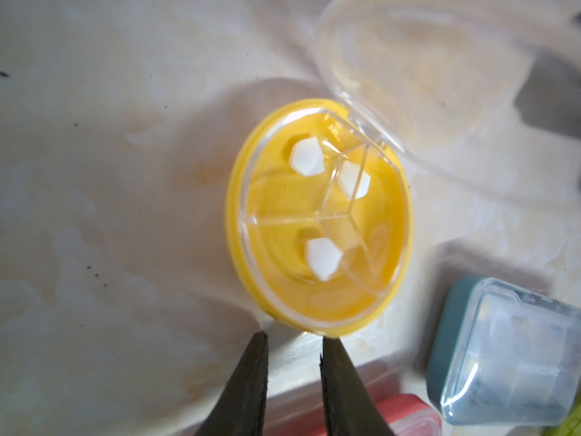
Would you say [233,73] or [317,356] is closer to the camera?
[233,73]

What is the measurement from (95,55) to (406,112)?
11.9 centimetres

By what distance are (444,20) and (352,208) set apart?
0.324 ft

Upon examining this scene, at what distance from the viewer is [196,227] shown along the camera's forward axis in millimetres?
85

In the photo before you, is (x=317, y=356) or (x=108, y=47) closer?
(x=108, y=47)

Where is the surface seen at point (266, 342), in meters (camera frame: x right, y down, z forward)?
(-0.009, 0.044, 0.094)

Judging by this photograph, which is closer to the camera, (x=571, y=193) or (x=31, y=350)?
(x=31, y=350)

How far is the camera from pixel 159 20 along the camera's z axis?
76 millimetres

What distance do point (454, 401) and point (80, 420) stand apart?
150mm

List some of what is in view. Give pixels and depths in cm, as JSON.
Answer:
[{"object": "round yellow pillbox", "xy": [280, 215], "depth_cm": 9.2}]

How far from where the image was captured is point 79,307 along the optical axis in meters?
0.076

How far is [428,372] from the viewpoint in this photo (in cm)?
12.7

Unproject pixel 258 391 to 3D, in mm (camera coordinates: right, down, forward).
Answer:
(-10, 50, 76)

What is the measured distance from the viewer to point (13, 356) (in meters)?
0.072

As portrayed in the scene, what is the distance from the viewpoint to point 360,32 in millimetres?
100

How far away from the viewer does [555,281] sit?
17.2 centimetres

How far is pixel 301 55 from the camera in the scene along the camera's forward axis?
92 millimetres

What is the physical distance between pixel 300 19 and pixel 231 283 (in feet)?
0.318
